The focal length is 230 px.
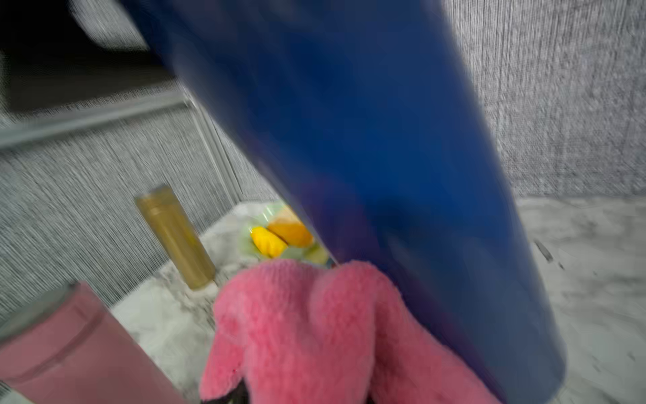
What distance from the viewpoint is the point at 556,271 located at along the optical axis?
0.313 metres

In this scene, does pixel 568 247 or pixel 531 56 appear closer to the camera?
pixel 568 247

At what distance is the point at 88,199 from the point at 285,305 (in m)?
0.697

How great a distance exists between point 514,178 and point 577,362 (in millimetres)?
327

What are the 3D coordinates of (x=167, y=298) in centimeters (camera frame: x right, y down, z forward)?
(-33.0, 21.3, 50.5)

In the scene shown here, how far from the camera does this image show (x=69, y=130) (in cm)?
49.2

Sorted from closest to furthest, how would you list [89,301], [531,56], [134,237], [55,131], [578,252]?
[89,301] < [578,252] < [531,56] < [55,131] < [134,237]

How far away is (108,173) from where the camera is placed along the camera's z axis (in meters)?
0.557

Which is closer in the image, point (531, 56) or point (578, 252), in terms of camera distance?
point (578, 252)

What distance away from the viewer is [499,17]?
0.375 metres

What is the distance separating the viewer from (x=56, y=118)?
0.475 meters

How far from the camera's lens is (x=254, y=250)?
1.798 feet

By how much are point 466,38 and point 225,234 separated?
710 millimetres

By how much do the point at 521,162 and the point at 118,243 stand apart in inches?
36.63

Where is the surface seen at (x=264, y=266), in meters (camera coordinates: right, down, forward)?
(-0.016, 0.020, 0.070)

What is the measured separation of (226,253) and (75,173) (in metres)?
0.371

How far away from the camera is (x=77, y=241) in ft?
1.676

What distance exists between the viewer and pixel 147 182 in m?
0.626

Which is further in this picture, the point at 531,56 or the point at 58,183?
the point at 58,183

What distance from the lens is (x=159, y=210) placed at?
40.9 cm

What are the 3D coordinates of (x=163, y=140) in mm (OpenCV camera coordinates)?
(-441, -152, 660)

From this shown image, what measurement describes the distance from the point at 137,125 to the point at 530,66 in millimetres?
874

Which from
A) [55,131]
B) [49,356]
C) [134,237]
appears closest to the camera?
[49,356]
